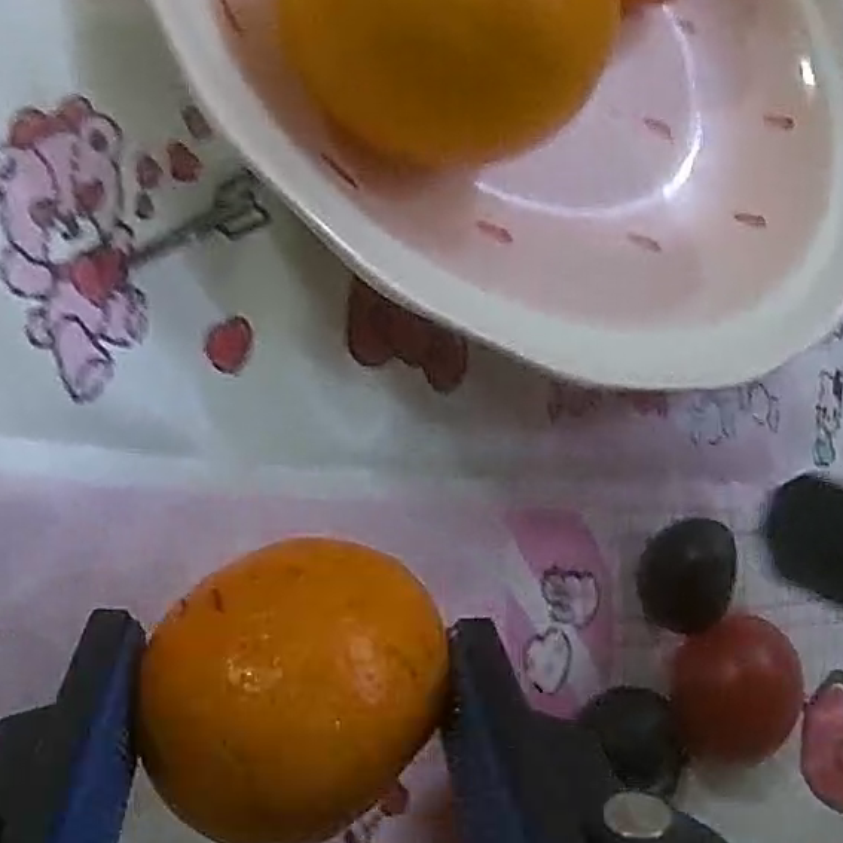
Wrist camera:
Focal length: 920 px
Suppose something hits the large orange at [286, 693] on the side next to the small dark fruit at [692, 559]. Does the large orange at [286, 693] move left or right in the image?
Left
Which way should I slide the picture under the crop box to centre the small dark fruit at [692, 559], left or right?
Left
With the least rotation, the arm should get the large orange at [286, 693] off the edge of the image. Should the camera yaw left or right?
Right
